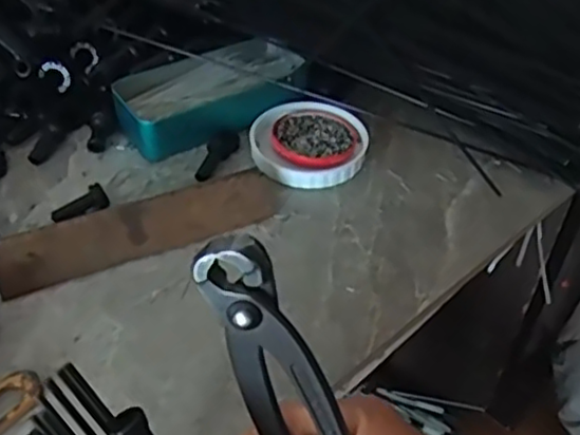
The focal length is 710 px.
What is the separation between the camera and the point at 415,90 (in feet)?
1.828

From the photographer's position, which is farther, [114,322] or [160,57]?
[160,57]

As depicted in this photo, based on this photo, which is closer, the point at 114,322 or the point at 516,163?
the point at 114,322

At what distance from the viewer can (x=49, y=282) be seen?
1.493ft

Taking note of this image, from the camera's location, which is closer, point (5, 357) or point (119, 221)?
point (5, 357)

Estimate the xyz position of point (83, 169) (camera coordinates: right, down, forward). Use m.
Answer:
(-0.155, -0.036, 0.540)

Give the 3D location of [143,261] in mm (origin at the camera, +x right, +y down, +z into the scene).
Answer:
(-96, 29, 469)

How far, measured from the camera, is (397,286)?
458 millimetres

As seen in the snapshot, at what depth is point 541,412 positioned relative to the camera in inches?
47.14

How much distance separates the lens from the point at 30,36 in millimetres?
584

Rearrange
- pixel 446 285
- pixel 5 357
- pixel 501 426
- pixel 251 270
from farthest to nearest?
pixel 501 426
pixel 446 285
pixel 5 357
pixel 251 270

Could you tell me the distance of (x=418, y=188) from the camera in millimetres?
529

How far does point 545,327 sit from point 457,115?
70.5cm

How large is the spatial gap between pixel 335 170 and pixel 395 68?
0.104 meters

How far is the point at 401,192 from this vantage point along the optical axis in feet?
1.714

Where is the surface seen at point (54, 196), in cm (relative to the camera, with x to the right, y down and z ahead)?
(-17.0, -1.5, 51.8)

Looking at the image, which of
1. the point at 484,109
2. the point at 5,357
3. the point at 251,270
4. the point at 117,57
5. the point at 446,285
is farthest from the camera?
the point at 117,57

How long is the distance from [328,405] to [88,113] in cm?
39.0

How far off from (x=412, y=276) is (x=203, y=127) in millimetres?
203

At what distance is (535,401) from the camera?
47.18 inches

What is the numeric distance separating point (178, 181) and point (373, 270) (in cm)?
16.5

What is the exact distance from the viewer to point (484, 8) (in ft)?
1.853
